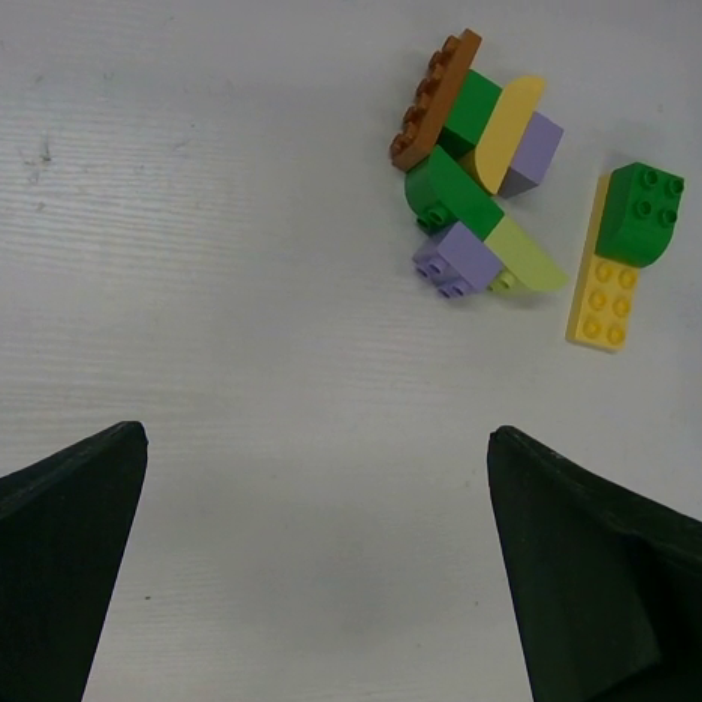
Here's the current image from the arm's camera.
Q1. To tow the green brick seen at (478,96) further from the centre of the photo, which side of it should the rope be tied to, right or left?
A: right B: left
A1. A

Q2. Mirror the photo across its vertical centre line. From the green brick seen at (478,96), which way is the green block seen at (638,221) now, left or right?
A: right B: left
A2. B

